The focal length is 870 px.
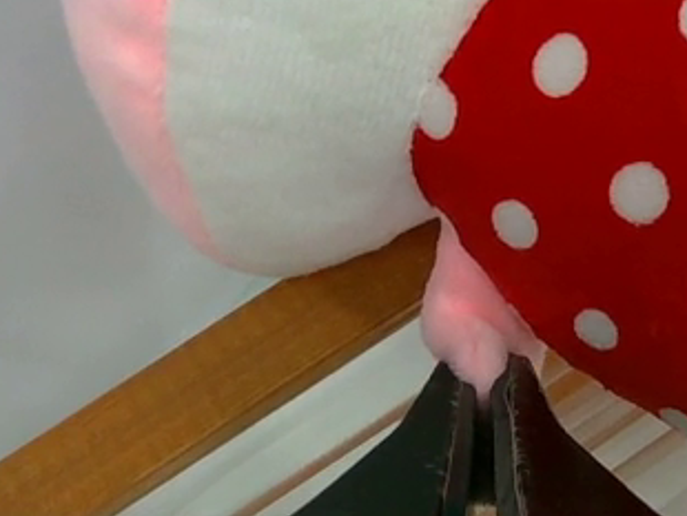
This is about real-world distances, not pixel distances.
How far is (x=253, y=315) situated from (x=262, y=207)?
4.0cm

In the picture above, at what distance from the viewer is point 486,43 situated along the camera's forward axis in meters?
0.117

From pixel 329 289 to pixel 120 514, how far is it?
0.059 m

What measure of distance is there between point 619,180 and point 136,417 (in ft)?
0.346

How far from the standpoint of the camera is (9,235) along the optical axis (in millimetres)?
376

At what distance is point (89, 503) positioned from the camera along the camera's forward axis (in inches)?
6.61

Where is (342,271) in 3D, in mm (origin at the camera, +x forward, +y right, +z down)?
(171, 0, 3)

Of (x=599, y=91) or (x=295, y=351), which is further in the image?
(x=295, y=351)

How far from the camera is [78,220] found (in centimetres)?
39.8

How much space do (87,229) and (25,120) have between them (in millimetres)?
69

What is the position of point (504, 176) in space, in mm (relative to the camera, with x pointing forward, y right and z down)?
(118, 22, -11)

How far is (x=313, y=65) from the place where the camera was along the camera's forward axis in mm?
120

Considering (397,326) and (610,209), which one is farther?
(397,326)

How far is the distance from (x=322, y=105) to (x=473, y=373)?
45mm

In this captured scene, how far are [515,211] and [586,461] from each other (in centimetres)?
3.9

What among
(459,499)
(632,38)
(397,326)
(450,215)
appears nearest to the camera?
(459,499)

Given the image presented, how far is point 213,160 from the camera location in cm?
13.1

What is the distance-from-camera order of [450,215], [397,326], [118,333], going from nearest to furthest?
[450,215], [397,326], [118,333]

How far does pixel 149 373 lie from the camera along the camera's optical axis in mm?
174

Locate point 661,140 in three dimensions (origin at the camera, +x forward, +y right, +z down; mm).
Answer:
(103, 39, -15)

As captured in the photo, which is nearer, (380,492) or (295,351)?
(380,492)

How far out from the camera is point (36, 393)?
1.452 feet

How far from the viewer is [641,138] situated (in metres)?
0.105
